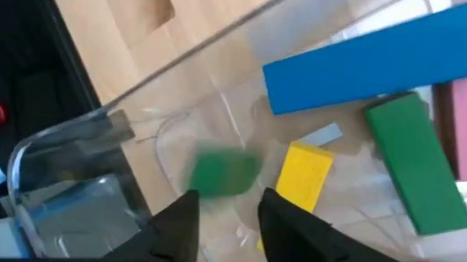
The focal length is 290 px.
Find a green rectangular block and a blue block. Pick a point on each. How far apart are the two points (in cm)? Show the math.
Green rectangular block: pixel (400, 125), depth: about 14.2 cm
Blue block: pixel (424, 52), depth: about 12.5 cm
Gap across the image: about 3.1 cm
Depth gap = 14.2 - 12.5 = 1.7 cm
Straight-line distance = sqrt(gap across the image^2 + depth gap^2) = sqrt(3.1^2 + 1.7^2) = 3.5 cm
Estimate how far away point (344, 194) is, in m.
0.18
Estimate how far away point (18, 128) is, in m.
0.52
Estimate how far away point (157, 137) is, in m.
0.22
